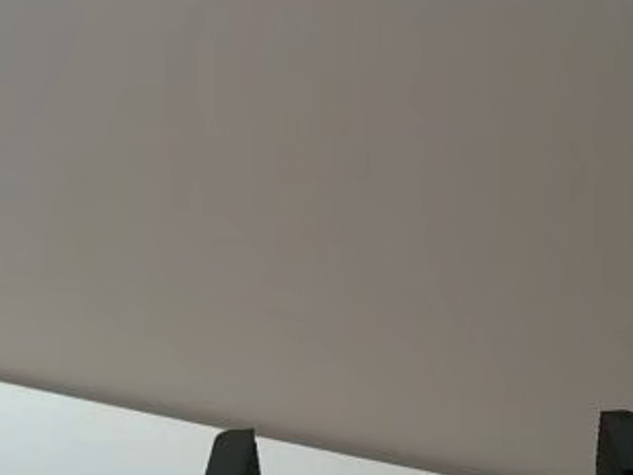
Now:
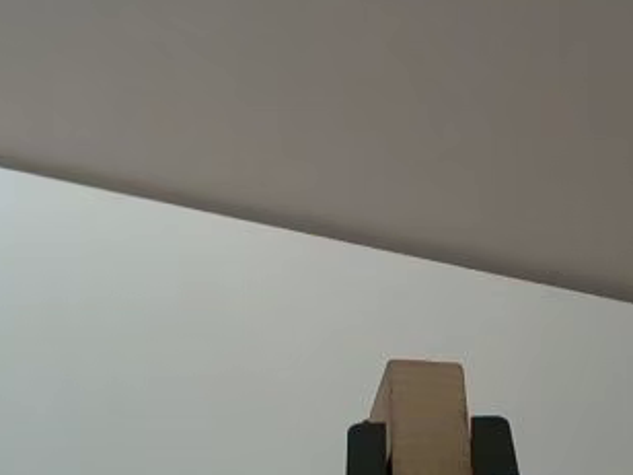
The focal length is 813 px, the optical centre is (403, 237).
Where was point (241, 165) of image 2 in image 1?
[290, 393]
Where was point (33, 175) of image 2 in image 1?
[107, 405]
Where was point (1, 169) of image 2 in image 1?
[79, 400]
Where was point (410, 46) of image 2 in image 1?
[435, 289]
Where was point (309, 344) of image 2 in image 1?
out of view
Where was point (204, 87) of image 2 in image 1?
[261, 326]
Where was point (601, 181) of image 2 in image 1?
[606, 402]
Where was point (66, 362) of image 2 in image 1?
out of view
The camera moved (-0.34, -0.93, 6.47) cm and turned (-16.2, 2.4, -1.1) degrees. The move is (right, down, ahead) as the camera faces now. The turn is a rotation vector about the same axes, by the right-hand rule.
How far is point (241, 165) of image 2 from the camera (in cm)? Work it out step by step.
In image 1: (290, 393)
Lens distortion: small
Without the rotation = (290, 393) rotated by (16.2, -2.4, 1.1) degrees = (256, 159)
Disparity in x = 256 − 241 = 15 px
Pixels from centre = 256 − 403 = -147 px
Depth = (focal length × move right − pixels from centre × move ahead) / disparity = (813 × (-0.34) − (-147) × 6.47) / 15 = (-276.42 − (-951.09)) / 15 = 674.67 / 15 = 45.0 cm
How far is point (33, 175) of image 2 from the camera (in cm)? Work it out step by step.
In image 1: (107, 405)
Lens distortion: small
Without the rotation = (107, 405) rotated by (16.2, -2.4, 1.1) degrees = (72, 167)
Disparity in x = 72 − 33 = 39 px
Pixels from centre = 72 − 403 = -331 px
Depth = (focal length × move right − pixels from centre × move ahead) / disparity = (813 × (-0.34) − (-331) × 6.47) / 39 = (-276.42 − (-2141.57)) / 39 = 1865.15 / 39 = 47.8 cm
